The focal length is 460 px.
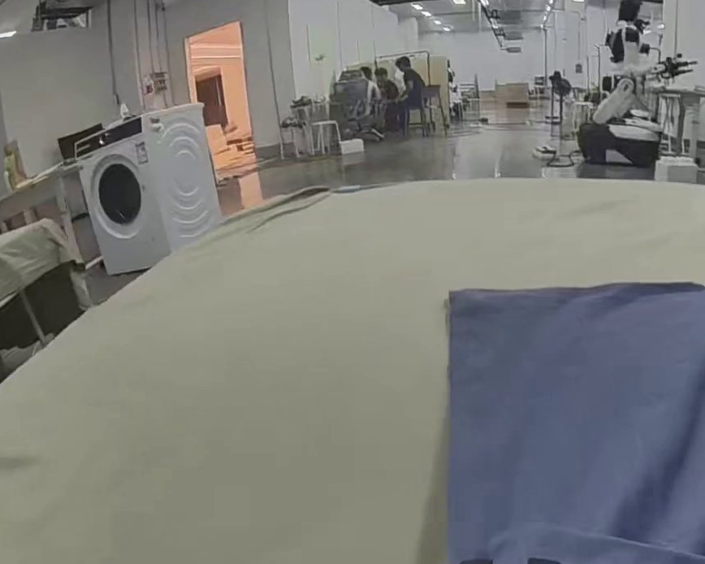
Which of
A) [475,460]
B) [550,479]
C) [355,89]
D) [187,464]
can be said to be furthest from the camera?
[355,89]

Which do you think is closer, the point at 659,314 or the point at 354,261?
the point at 659,314

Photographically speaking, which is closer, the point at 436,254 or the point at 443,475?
the point at 443,475

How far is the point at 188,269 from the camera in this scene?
720mm

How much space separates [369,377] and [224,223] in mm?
739

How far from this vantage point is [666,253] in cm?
45.1

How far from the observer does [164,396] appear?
14.44 inches

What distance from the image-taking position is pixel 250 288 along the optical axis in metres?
0.565

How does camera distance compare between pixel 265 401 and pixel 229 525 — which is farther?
pixel 265 401

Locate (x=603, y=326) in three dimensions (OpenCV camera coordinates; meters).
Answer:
(0.185, 0.030, 0.307)

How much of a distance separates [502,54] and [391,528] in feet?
25.913

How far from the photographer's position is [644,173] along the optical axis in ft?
10.424

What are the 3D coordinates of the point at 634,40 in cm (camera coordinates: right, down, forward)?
(212.8, -217.8, 309.1)

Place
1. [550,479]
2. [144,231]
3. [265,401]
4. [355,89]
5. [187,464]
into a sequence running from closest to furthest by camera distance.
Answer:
[550,479], [187,464], [265,401], [144,231], [355,89]

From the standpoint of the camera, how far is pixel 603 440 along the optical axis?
19.2 cm

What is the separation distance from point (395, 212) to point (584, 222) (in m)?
0.314

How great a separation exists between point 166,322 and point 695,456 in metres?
0.528

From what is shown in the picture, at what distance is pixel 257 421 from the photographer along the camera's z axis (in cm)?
30.7

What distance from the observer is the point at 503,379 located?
0.283 meters

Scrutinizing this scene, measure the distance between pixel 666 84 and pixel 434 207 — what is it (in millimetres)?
3745

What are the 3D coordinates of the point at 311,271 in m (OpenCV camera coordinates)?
(-0.051, -0.013, 0.573)

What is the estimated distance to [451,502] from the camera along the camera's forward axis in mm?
201

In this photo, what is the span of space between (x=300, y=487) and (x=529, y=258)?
37.1 centimetres
